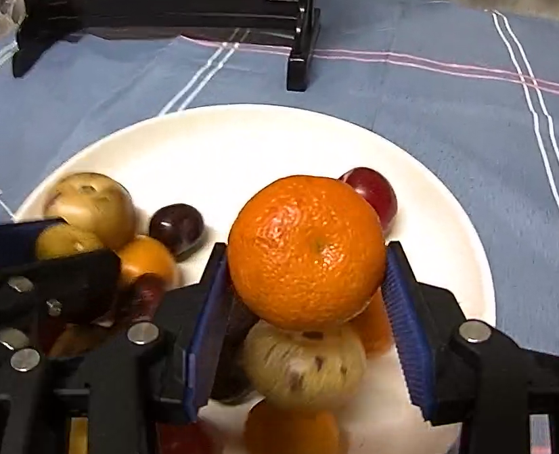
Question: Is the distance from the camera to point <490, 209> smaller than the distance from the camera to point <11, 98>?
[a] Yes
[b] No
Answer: a

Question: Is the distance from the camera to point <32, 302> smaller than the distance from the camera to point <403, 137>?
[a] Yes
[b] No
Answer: a

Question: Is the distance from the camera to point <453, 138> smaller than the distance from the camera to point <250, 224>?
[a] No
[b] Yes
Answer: a

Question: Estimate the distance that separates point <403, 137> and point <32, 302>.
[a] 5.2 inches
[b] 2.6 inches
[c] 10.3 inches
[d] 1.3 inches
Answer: c

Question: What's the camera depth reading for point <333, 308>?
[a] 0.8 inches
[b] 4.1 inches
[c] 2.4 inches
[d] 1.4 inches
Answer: b

